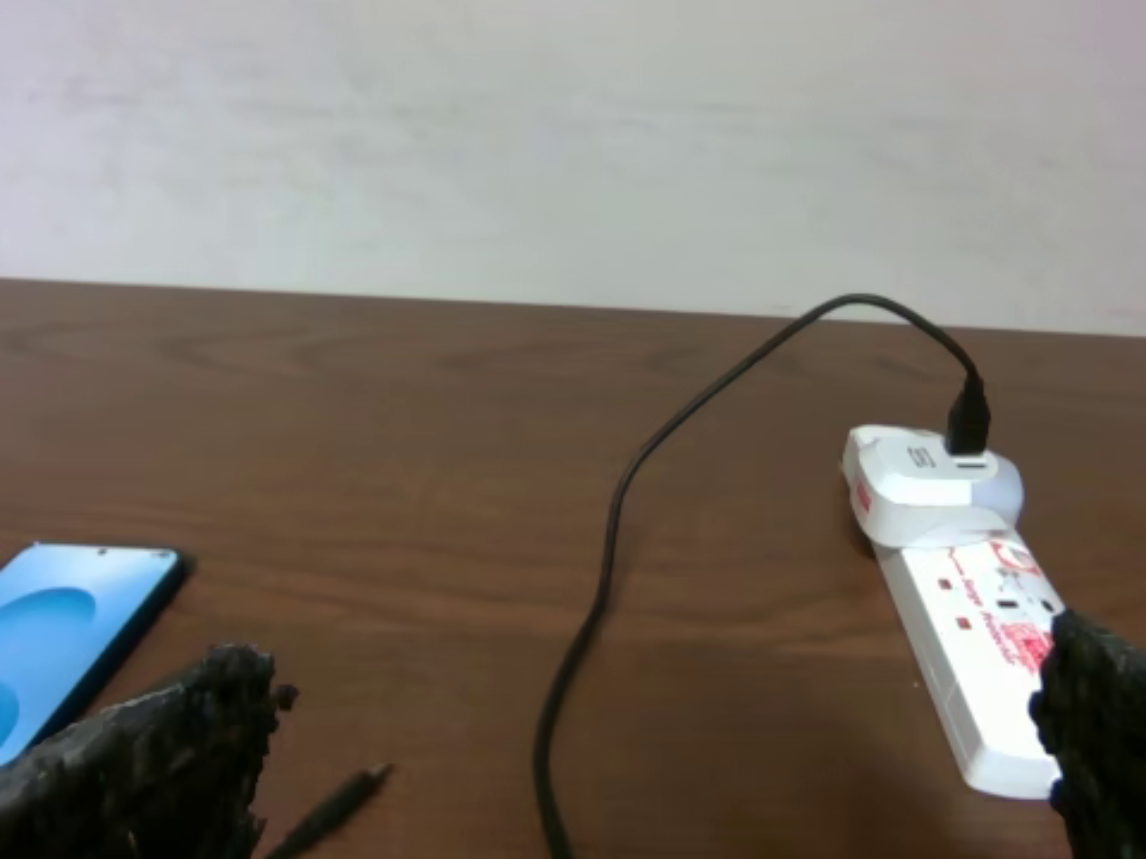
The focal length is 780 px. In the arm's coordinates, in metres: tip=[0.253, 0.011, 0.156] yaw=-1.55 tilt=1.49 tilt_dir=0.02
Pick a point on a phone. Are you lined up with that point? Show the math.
Phone: at (10, 666)
Going straight down, the gripper lands: below the image
Gap right in the image ~ -0.223 m
Gap up in the image ~ 0.133 m
Image right, in the arm's axes = (cos(yaw), sin(yaw)) = (cos(-1.55), sin(-1.55)) = (0.021, -1.000)
Image up, in the arm's axes = (-sin(yaw), cos(yaw)) = (1.000, 0.021)
Move = gap right * image right + gap up * image up = -0.223 * (0.021, -1.000) + 0.133 * (1.000, 0.021) = (0.128, 0.226) m
New position = tip + move = (0.253, 0.011) + (0.128, 0.226) = (0.381, 0.237) m
Distance to move = sqrt(0.128**2 + 0.226**2) = 0.260 m
Lined up (within 0.02 m)? 0.260 >= 0.02, so no
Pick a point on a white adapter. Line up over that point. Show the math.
White adapter: at (934, 499)
Going straight down, the gripper lands: below the image
Gap right in the image ~ 0.135 m
Gap up in the image ~ 0.217 m
Image right, in the arm's axes = (cos(yaw), sin(yaw)) = (cos(-1.55), sin(-1.55)) = (0.021, -1.000)
Image up, in the arm's axes = (-sin(yaw), cos(yaw)) = (1.000, 0.021)
Move = gap right * image right + gap up * image up = 0.135 * (0.021, -1.000) + 0.217 * (1.000, 0.021) = (0.220, -0.130) m
New position = tip + move = (0.253, 0.011) + (0.220, -0.130) = (0.473, -0.119) m
Distance to move = sqrt(0.220**2 + (-0.130)**2) = 0.256 m
Lined up already (within 0.02 m)? 0.256 >= 0.02, so no
